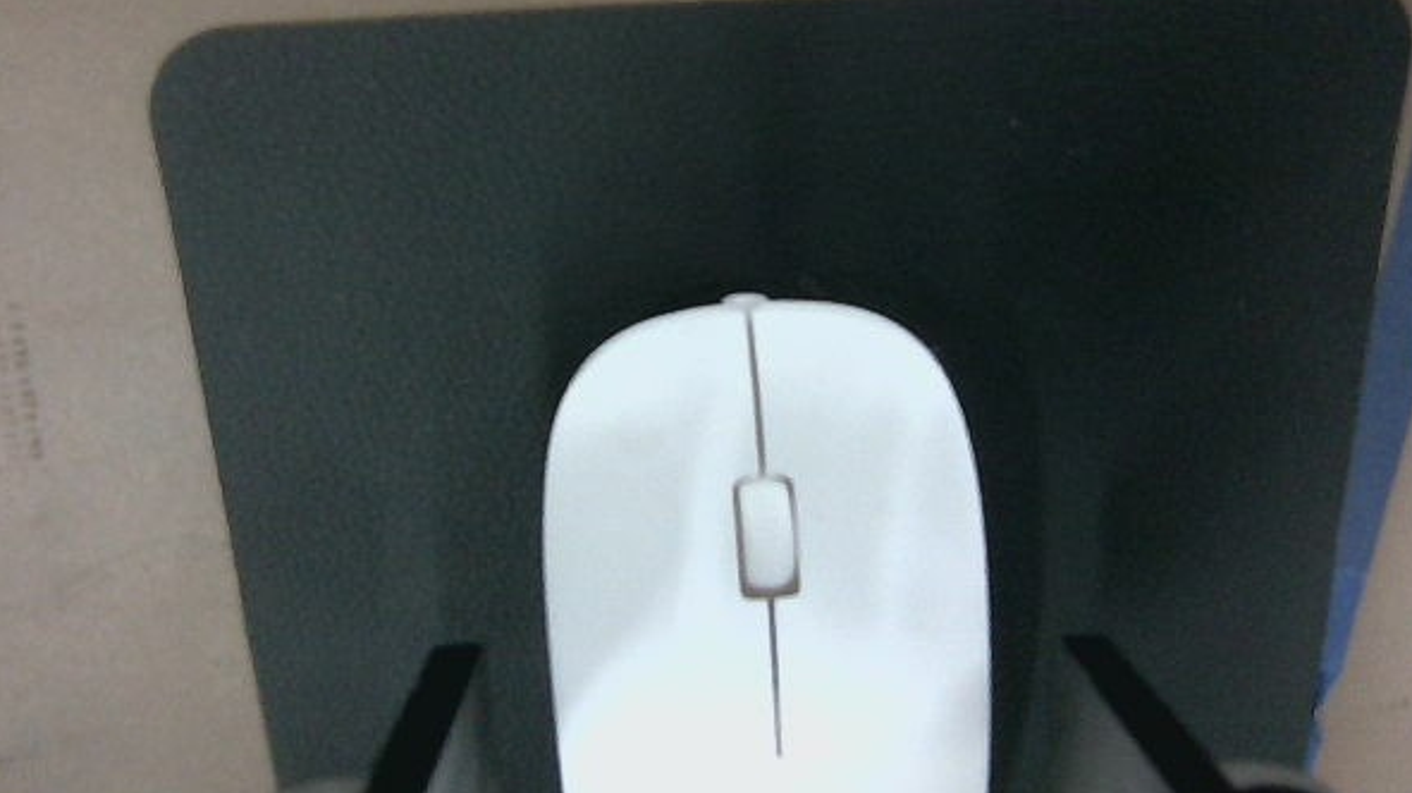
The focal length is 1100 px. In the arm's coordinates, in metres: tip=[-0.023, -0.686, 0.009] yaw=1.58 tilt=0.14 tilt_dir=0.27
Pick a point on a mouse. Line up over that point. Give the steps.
Mouse: pixel (765, 538)
Spot straight below the gripper: (767, 689)
Gap right in the image ≈ -0.002 m
Gap up in the image ≈ 0.031 m
Image right, in the arm's axes = (cos(yaw), sin(yaw)) = (cos(1.58), sin(1.58)) = (-0.009, 1.000)
Image up, in the arm's axes = (-sin(yaw), cos(yaw)) = (-1.000, -0.009)
Move = gap right * image right + gap up * image up = -0.002 * (-0.009, 1.000) + 0.031 * (-1.000, -0.009) = (-0.031, -0.002) m
Goal = tip + move = (-0.023, -0.686) + (-0.031, -0.002) = (-0.054, -0.688) m
Distance to move = sqrt((-0.031)^2 + (-0.002)^2) = 0.031 m
Lined up to begin with (within 0.02 m)? 0.031 >= 0.02, so no
